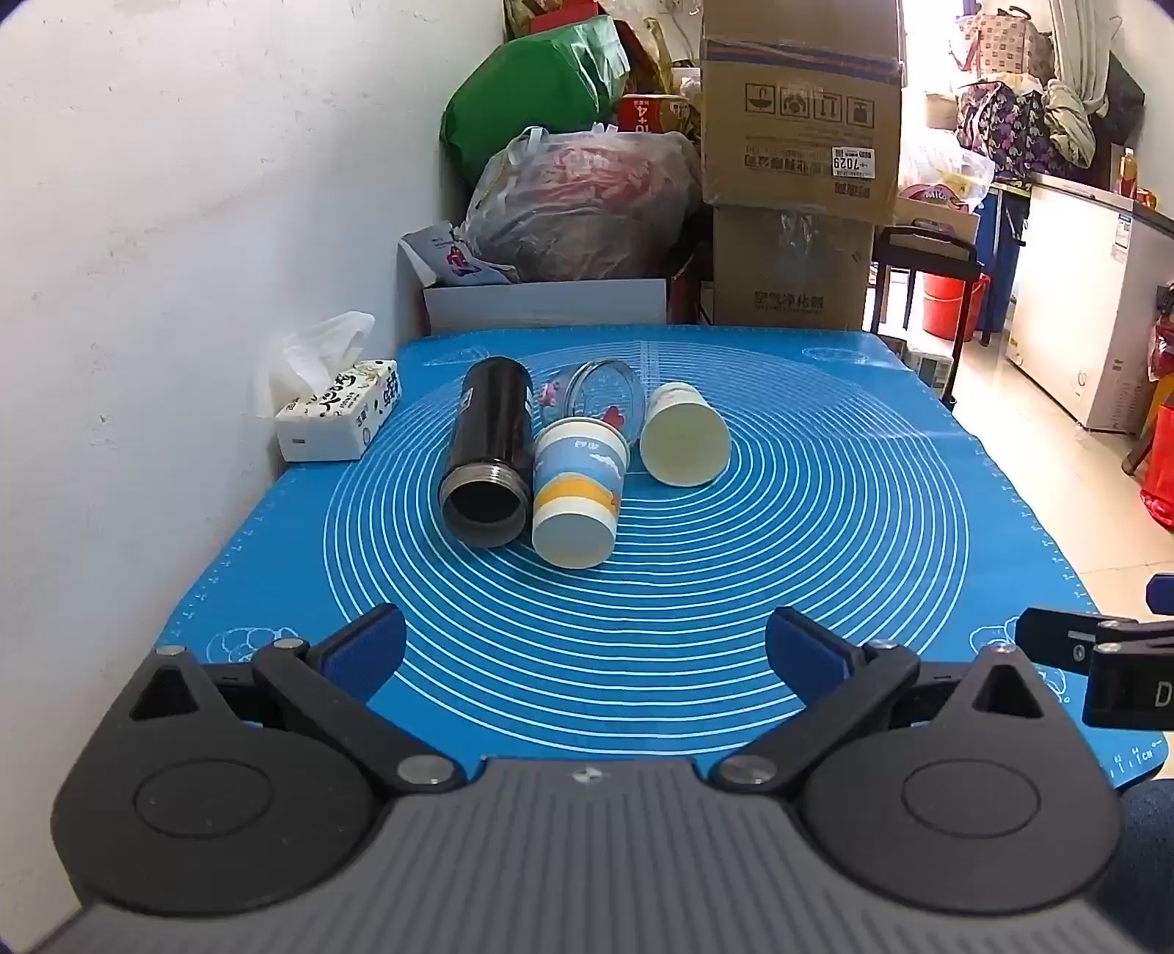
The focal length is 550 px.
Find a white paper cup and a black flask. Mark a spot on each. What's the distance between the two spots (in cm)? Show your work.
White paper cup: at (683, 434), depth ~ 39.2 cm
Black flask: at (489, 448), depth ~ 36.2 cm
Difference in the image plane ~ 13.6 cm
Depth difference = 39.2 - 36.2 = 3.0 cm
Distance = sqrt(difference in the image plane**2 + depth difference**2) = sqrt(13.6**2 + 3.0**2) = 13.9 cm
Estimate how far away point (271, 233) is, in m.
0.432
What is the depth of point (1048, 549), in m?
0.310
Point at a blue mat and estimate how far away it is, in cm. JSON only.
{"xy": [808, 529], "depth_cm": 36.2}
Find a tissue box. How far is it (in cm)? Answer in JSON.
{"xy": [338, 415], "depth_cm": 44.9}
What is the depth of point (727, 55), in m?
0.494
